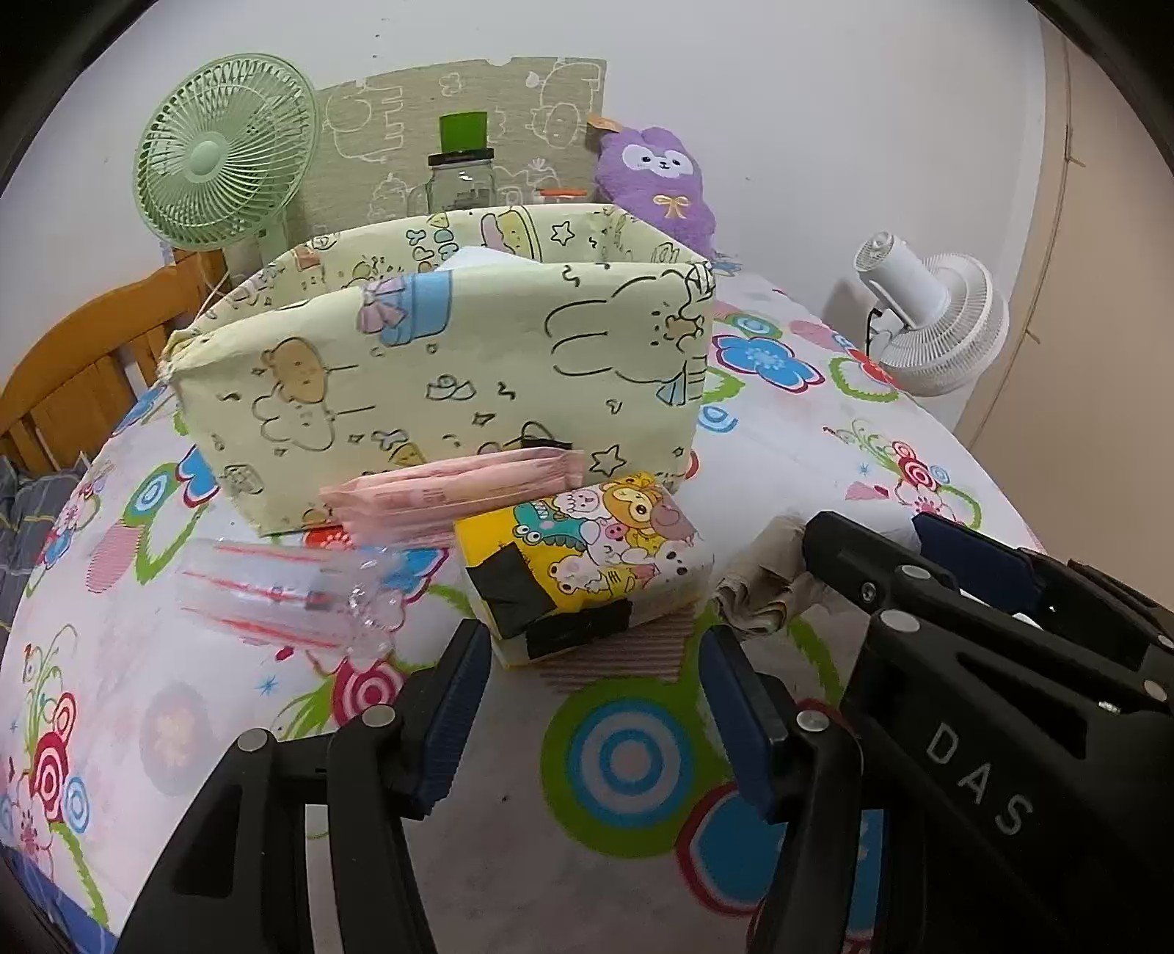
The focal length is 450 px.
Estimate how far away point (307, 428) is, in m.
0.130
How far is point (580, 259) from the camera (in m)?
0.241
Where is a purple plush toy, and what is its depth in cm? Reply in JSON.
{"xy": [646, 173], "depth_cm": 41.6}
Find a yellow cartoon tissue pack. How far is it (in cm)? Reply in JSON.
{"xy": [569, 568], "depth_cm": 13.2}
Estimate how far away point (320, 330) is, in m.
0.106
